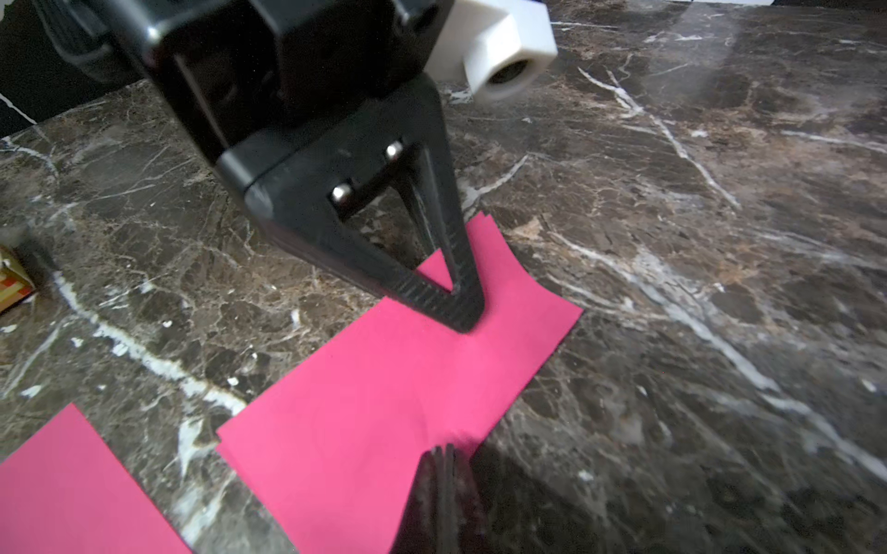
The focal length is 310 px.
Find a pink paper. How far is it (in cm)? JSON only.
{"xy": [404, 385], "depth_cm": 11.0}
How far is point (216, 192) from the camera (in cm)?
21.3
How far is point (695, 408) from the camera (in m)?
0.10
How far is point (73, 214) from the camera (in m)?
0.22
